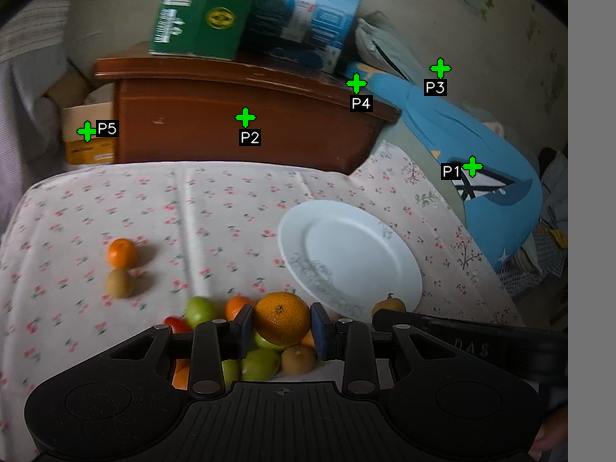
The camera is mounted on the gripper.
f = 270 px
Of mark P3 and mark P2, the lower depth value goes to mark P2.
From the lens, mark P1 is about 301mm away.
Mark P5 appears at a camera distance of 371mm.
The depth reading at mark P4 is 508mm.
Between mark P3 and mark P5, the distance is 1151mm.
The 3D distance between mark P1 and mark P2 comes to 345mm.
